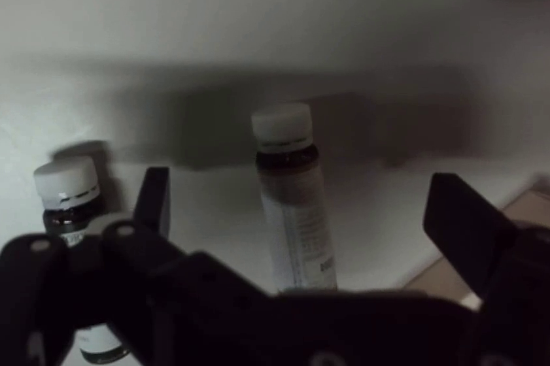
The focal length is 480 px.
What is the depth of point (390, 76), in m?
0.19
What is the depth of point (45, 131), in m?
0.18
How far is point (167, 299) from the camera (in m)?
0.09
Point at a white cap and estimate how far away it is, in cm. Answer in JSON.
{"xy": [282, 123], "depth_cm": 17.3}
